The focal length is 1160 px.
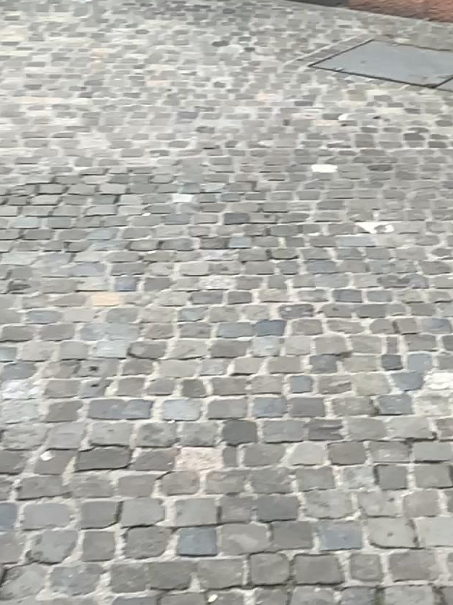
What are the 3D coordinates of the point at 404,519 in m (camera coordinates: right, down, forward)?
(0.38, 0.46, 2.43)

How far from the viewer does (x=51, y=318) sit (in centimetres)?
329

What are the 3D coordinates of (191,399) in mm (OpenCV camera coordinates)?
(-84, 241, 2885)

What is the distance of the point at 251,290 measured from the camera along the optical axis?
134 inches

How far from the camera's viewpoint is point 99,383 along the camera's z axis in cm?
297

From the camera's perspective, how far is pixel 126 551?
2.38 meters

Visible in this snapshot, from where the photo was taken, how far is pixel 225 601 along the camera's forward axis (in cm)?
222

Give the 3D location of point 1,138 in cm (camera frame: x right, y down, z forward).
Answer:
(-89, -66, 472)

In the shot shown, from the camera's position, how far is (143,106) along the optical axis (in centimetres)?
504

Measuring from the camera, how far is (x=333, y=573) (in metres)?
2.28

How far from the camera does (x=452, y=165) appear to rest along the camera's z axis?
14.2 ft

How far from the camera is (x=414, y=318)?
10.6 feet
